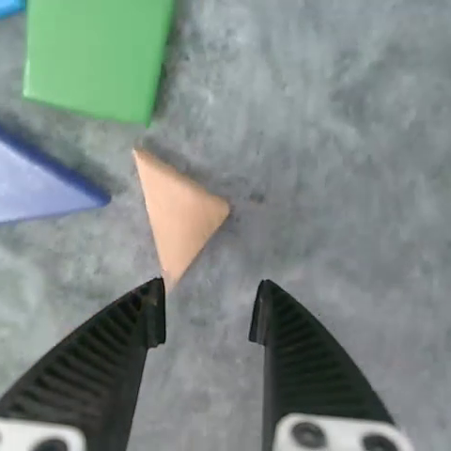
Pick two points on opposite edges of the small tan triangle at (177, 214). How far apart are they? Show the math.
Real size ≈ 2.4 cm
Opposite edges: (149, 221), (227, 203)
Size in pixels = √((227 − 149)² + (221 − 203)²) = 80 px
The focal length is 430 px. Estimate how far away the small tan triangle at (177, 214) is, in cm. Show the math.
Depth = focal length × real size / size in pixels = 430 × 2.4 / 80 = 12.9 cm
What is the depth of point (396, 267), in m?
0.140
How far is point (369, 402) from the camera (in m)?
0.081
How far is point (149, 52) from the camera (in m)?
0.108
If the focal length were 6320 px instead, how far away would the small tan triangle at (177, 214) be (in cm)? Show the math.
Depth = focal length × real size / size in pixels = 6320 × 2.4 / 80 = 189.6 cm
